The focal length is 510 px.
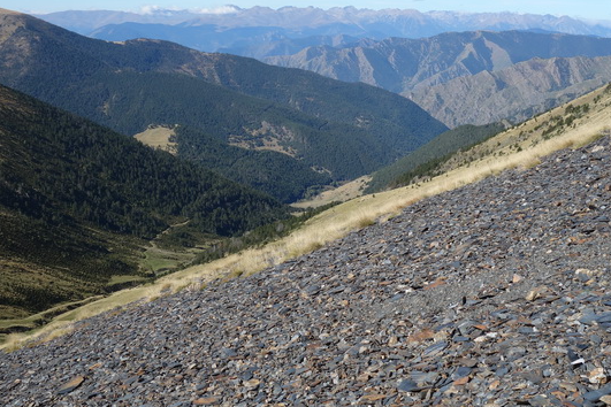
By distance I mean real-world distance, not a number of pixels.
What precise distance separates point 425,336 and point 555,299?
8.20 feet

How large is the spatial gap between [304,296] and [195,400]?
5215 mm

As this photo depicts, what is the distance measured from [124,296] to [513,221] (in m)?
38.9

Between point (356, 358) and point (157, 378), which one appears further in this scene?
point (157, 378)

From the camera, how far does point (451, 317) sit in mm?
10483

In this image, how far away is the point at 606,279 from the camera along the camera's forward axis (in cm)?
962

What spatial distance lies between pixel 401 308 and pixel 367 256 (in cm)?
497

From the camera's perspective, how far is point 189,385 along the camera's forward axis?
38.8 feet

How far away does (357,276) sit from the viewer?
1532cm

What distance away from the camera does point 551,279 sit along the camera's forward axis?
10398 millimetres

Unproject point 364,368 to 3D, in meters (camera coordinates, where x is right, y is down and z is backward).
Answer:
(1.10, 3.05, -9.71)

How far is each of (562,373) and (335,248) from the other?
12706 millimetres

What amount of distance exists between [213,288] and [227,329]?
6.55 m

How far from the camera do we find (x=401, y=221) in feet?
65.8

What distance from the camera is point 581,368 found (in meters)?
7.15

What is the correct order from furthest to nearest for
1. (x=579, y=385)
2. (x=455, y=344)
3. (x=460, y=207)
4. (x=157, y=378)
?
(x=460, y=207)
(x=157, y=378)
(x=455, y=344)
(x=579, y=385)

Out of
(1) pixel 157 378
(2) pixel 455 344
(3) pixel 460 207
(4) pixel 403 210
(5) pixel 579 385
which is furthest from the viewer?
(4) pixel 403 210

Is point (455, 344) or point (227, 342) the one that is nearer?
point (455, 344)

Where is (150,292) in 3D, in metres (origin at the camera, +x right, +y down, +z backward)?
(-8.54, 4.89, -29.06)

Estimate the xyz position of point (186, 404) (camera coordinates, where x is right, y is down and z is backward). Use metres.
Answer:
(-2.40, 4.08, -10.84)

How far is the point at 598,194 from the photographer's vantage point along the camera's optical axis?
46.6 feet

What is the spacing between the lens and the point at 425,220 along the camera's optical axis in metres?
18.7

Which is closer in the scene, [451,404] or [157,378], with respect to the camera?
[451,404]
